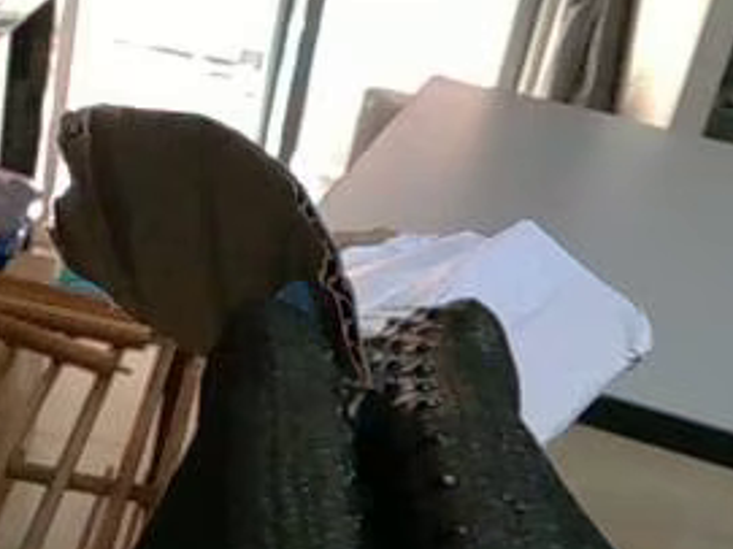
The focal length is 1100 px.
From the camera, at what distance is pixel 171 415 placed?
902mm

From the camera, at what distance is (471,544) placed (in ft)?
0.21

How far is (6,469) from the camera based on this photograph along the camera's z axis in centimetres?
76.0

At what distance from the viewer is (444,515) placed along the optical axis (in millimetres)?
67

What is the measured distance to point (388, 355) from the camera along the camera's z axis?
88 mm

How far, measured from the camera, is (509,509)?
0.220 ft

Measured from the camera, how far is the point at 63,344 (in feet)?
2.95

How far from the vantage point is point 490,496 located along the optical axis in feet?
0.22

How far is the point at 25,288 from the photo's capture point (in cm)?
96.3
